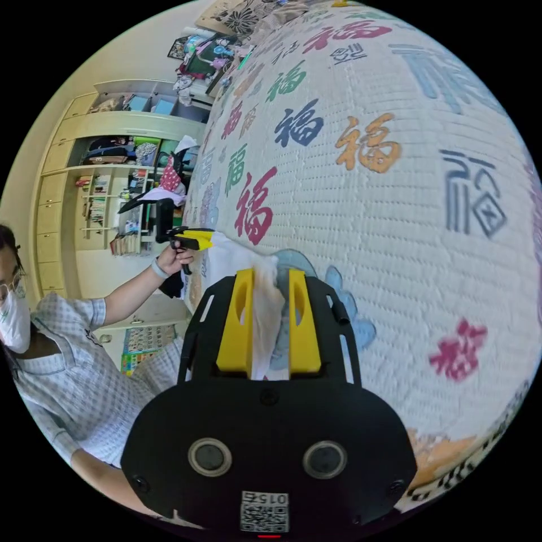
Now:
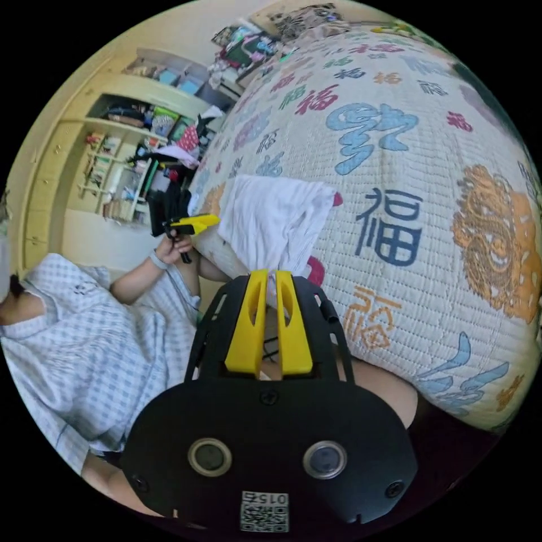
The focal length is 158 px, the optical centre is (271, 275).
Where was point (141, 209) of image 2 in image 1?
[147, 240]
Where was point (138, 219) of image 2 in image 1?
[146, 249]
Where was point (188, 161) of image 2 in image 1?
[176, 201]
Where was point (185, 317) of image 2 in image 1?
hidden
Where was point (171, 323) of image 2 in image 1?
hidden
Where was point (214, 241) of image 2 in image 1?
hidden
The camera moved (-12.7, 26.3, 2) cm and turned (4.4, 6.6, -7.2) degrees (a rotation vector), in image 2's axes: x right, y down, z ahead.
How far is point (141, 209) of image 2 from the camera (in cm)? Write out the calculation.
Match in image 1: (147, 240)
Lens distortion: too large to triangulate
Depth by eye: about 146.6 cm
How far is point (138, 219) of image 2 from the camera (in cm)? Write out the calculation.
Match in image 1: (146, 249)
Lens distortion: too large to triangulate
Depth by eye: about 155.0 cm
